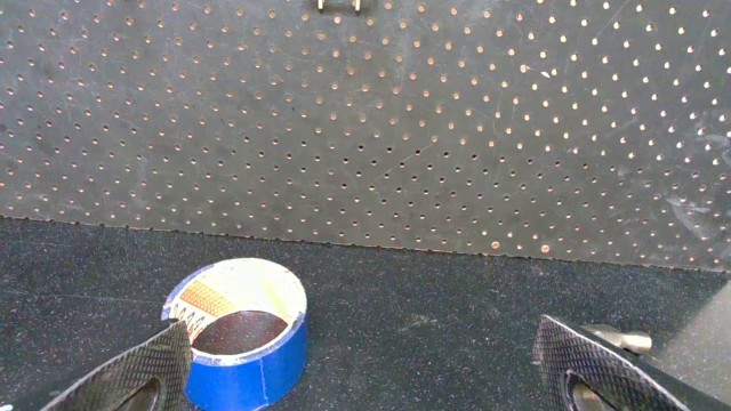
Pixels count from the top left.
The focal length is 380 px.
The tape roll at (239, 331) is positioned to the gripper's left.
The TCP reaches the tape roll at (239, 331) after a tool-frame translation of 0.096 m to the left, 0.139 m down and 0.127 m forward.
